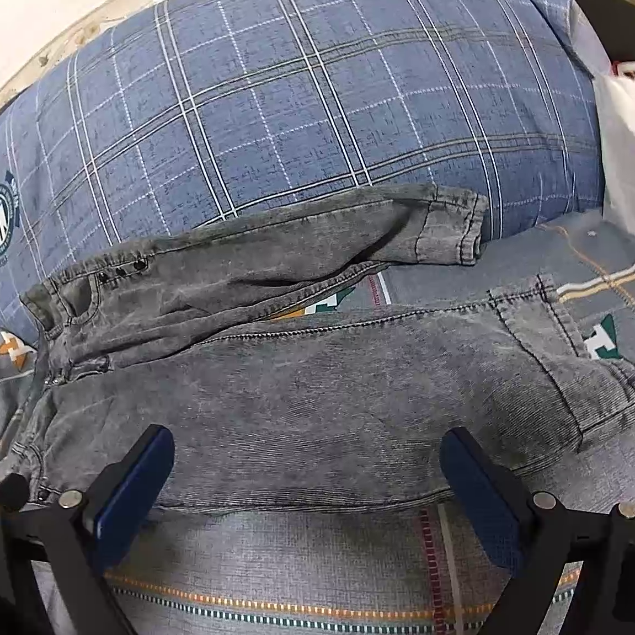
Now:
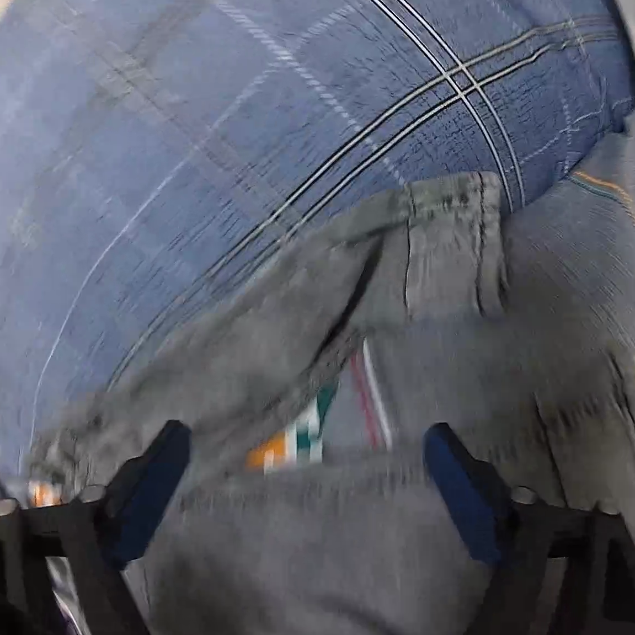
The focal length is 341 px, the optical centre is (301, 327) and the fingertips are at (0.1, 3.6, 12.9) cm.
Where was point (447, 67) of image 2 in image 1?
[477, 135]
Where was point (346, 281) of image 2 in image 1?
[382, 225]
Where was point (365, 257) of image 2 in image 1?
[397, 217]
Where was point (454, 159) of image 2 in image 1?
[465, 182]
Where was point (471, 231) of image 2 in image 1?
[464, 222]
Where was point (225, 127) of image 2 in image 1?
[352, 116]
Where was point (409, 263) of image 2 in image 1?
[422, 231]
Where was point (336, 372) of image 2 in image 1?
[357, 280]
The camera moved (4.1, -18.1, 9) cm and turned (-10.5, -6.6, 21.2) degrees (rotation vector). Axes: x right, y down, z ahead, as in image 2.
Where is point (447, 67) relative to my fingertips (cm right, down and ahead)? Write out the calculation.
In image 1: (477, 135)
Lens distortion: too large to triangulate
Estimated depth ≈ 15.6 cm
Right of the camera ≈ 9.4 cm
Down from the camera ≈ -16.8 cm
Offset = (right, down, depth) - fingertips = (9.4, -16.8, 15.6) - (0.1, 3.6, 12.9) = (9.3, -20.4, 2.7) cm
Between the fingers? no
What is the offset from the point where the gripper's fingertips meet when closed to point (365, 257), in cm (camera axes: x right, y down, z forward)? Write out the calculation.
In image 1: (397, 217)
Lens distortion: too large to triangulate
Estimated depth ≈ 22.9 cm
Right of the camera = (x - centre x) · depth / focal length = (365 - 301) · 22.9 / 341 = 4.3 cm
Down from the camera = (y - centre y) · depth / focal length = (257 - 327) · 22.9 / 341 = -4.7 cm
Offset = (right, down, depth) - fingertips = (4.3, -4.7, 22.9) - (0.1, 3.6, 12.9) = (4.2, -8.3, 10.0) cm
Between the fingers? no
